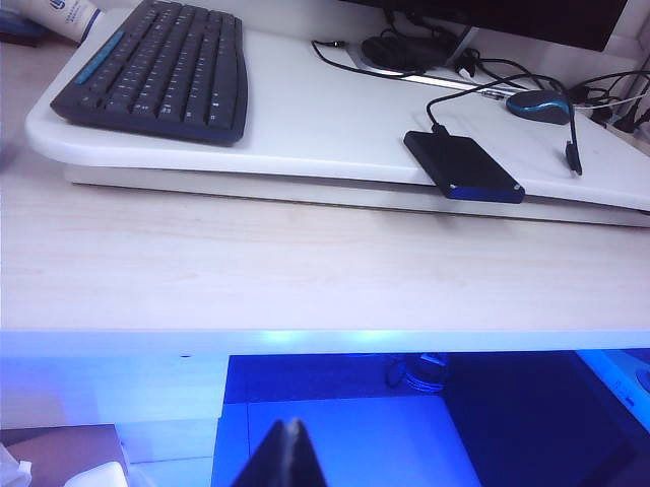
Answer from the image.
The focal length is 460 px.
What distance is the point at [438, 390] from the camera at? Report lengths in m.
1.242 m

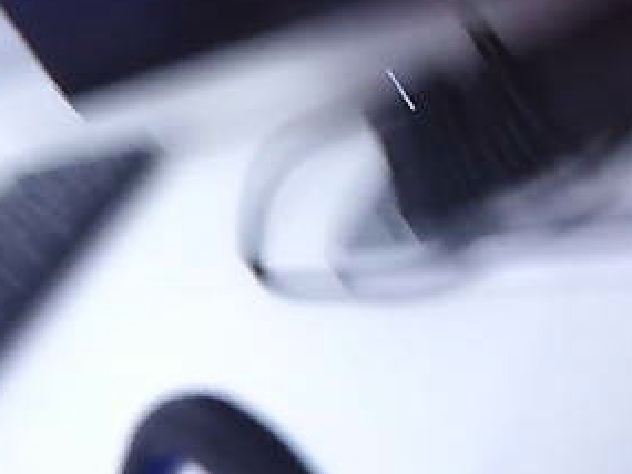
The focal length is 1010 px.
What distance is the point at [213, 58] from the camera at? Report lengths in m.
0.416 m

